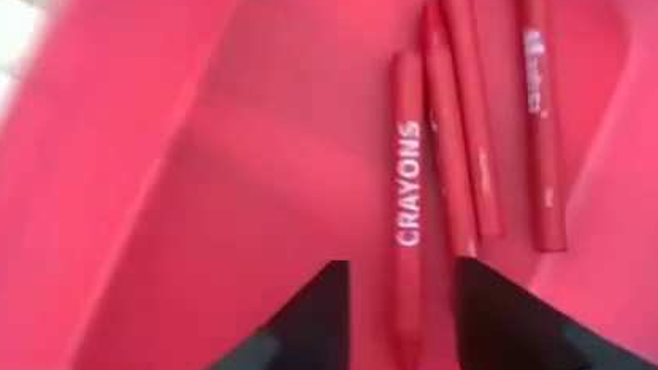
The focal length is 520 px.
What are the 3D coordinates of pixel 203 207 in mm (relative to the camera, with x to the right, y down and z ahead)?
(-33, 6, 138)

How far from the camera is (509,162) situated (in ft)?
0.475

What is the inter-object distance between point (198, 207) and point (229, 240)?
1.2 centimetres

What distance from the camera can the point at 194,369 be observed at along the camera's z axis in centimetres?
13.7

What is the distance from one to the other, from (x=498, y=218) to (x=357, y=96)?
51mm

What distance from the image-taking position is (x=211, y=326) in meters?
0.137

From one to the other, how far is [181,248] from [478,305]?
0.083m

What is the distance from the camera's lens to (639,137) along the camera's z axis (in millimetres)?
150

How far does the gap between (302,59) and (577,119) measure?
0.081 meters

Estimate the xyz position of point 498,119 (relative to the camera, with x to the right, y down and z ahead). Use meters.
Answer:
(0.048, -0.018, 0.144)

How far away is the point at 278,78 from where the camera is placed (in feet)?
0.455

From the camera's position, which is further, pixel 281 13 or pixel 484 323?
pixel 281 13

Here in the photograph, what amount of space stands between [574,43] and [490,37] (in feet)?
0.085

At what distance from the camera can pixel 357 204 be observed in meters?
0.141

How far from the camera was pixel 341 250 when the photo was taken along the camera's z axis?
140 millimetres

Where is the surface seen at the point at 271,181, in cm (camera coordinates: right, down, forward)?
(-1.5, -0.1, 13.8)

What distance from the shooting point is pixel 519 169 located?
0.477ft

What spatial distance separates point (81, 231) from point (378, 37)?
0.093 m

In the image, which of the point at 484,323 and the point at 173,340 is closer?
the point at 484,323

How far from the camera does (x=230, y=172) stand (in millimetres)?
139
